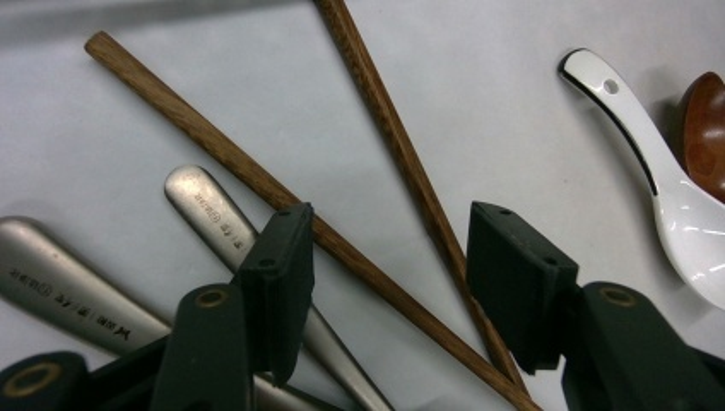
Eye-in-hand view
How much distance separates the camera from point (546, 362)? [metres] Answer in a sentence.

The distance between the lens and point (546, 362) is 0.072 metres.

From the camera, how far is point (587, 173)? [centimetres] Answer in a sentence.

The camera is separated from point (587, 173) by 15.7 centimetres.

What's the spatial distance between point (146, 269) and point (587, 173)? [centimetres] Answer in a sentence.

A string stretched from point (146, 269) to point (587, 173) would measure 16.7 centimetres.

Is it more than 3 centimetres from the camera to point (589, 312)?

Yes

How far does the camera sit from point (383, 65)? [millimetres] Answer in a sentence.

The range from the camera to point (383, 65) is 126 millimetres.

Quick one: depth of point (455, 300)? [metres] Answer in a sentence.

From the lens, point (455, 300) is about 0.130 metres away.

